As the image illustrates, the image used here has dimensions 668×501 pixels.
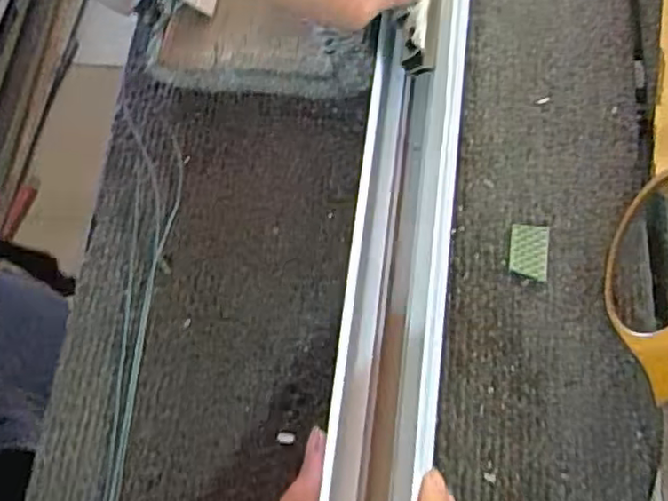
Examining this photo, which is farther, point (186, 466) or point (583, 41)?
point (583, 41)

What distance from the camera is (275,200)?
0.301 m

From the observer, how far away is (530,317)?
271 millimetres

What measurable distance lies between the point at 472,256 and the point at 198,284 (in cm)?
12.2

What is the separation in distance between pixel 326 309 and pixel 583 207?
12.3 cm

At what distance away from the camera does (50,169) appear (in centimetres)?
226.6

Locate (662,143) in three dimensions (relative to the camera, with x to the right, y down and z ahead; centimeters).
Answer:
(14.9, -4.9, 29.4)

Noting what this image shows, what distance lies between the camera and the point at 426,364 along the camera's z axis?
24.7 cm

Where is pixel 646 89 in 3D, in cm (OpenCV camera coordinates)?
(15.4, -7.9, 31.7)

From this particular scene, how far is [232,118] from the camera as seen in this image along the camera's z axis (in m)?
0.317

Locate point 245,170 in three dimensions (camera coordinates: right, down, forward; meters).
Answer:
(-0.042, -0.038, 0.307)

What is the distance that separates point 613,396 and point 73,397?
0.223 m

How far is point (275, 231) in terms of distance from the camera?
0.295 meters

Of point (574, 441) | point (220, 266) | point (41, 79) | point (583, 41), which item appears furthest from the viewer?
point (41, 79)

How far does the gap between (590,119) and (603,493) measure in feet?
0.544

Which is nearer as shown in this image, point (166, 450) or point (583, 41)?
point (166, 450)

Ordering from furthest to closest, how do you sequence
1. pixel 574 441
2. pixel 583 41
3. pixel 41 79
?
pixel 41 79 → pixel 583 41 → pixel 574 441

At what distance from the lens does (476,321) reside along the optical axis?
10.77 inches

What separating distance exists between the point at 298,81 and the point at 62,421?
18.4 centimetres

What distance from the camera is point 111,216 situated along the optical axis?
0.993 feet

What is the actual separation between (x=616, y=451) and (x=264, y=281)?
0.521 ft

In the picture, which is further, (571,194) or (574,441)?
(571,194)

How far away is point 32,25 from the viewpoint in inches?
62.80
